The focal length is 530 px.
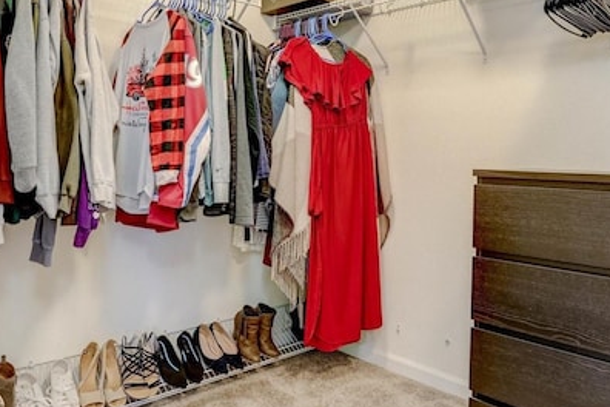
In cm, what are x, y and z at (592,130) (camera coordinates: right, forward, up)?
(106, 189, 27)

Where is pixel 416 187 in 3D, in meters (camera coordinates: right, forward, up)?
(0.54, 2.51, 0.08)

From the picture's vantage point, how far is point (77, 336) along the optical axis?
229 cm

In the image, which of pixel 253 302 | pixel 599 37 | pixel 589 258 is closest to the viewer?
pixel 589 258

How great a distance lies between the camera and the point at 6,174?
1629mm

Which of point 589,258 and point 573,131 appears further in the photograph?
point 573,131

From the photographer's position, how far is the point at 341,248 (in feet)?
7.88

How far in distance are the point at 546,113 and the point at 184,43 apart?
143cm

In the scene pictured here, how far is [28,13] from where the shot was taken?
5.46 ft

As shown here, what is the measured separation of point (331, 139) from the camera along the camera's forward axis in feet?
7.83

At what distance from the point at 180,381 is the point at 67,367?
1.46ft

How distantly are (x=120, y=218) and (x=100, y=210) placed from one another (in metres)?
0.22

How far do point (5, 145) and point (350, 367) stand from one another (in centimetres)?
182

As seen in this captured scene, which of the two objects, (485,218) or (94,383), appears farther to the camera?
(94,383)

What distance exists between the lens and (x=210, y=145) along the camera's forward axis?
205 centimetres

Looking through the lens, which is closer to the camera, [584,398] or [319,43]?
[584,398]

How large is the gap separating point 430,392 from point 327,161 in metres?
1.13

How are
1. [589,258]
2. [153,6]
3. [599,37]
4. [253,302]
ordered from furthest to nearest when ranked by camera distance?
[253,302] > [153,6] > [599,37] > [589,258]

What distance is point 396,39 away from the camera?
2540mm

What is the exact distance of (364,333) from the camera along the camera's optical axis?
9.06 ft

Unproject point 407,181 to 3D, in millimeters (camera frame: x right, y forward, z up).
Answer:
(502, 2553, 112)

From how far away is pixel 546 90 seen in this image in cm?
201

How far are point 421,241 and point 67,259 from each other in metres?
1.54
